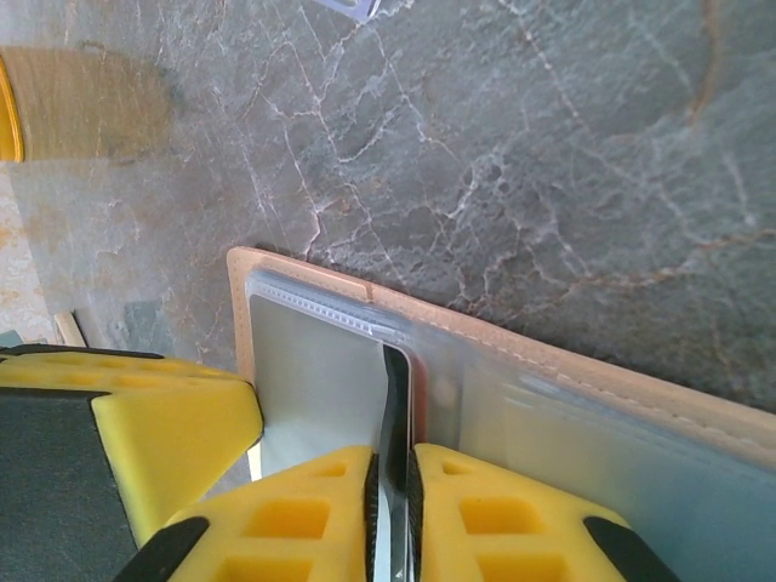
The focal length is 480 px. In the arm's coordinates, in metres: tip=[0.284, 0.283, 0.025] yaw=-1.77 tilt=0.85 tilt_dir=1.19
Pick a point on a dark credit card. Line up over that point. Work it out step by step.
Dark credit card: pixel (395, 388)
Spot straight below the gripper: (397, 463)
Error right in the image ~ -0.002 m
Error up in the image ~ 0.016 m
Image right, in the arm's axes = (cos(yaw), sin(yaw)) = (cos(-1.77), sin(-1.77)) = (-0.198, -0.980)
Image up, in the arm's axes = (-sin(yaw), cos(yaw)) = (0.980, -0.198)
Move = error right * image right + error up * image up = -0.002 * (-0.198, -0.980) + 0.016 * (0.980, -0.198) = (0.016, -0.001) m
Target = tip + move = (0.284, 0.283) + (0.016, -0.001) = (0.300, 0.282) m
Distance to move = sqrt(0.016**2 + (-0.001)**2) = 0.016 m
Lined up before the move (within 0.02 m)? 0.016 < 0.02, so yes
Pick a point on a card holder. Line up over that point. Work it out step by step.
Card holder: pixel (582, 370)
Spot straight below the gripper: (397, 463)
Error right in the image ~ 0.031 m
Error up in the image ~ 0.031 m
Image right, in the arm's axes = (cos(yaw), sin(yaw)) = (cos(-1.77), sin(-1.77)) = (-0.198, -0.980)
Image up, in the arm's axes = (-sin(yaw), cos(yaw)) = (0.980, -0.198)
Move = error right * image right + error up * image up = 0.031 * (-0.198, -0.980) + 0.031 * (0.980, -0.198) = (0.024, -0.037) m
Target = tip + move = (0.284, 0.283) + (0.024, -0.037) = (0.308, 0.246) m
Distance to move = sqrt(0.024**2 + (-0.037)**2) = 0.044 m
Lined up before the move (within 0.02 m)? 0.044 >= 0.02, so no
